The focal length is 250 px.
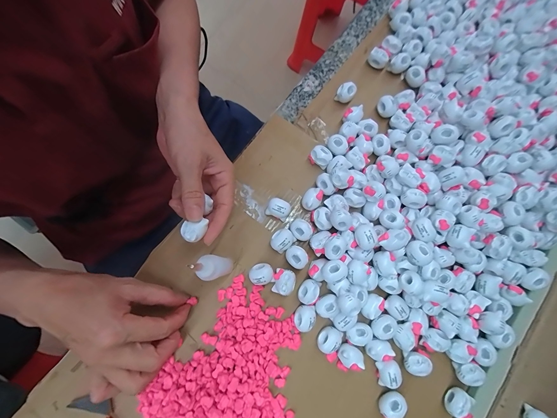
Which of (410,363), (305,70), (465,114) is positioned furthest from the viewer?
(305,70)

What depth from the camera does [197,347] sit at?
0.26m

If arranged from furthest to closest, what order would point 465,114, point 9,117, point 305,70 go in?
1. point 305,70
2. point 465,114
3. point 9,117

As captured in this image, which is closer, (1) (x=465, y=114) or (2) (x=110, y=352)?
(2) (x=110, y=352)

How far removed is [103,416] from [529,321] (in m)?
0.44

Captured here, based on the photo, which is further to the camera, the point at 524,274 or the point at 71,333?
the point at 524,274

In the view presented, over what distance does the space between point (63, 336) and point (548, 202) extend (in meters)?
0.48

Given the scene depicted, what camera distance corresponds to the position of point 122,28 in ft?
0.69

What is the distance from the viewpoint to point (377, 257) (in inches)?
10.32

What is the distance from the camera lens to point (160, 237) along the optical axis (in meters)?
0.40

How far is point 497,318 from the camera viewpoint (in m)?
0.25

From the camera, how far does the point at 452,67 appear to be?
31.1 cm

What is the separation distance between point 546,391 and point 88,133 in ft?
1.70

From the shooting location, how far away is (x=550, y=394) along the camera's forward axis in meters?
0.25

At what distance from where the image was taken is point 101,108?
0.23 metres

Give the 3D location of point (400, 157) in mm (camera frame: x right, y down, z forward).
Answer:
(143, -61, 293)

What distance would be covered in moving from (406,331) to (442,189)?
0.16 m

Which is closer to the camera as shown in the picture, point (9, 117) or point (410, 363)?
point (9, 117)

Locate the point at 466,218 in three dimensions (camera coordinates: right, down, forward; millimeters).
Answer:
(196, 10, 261)

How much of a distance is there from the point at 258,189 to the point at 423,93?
0.24 metres

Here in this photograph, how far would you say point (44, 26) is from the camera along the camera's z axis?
168 millimetres

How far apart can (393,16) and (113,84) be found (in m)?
0.35

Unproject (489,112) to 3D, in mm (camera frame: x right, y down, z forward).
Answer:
(243, -111, 288)
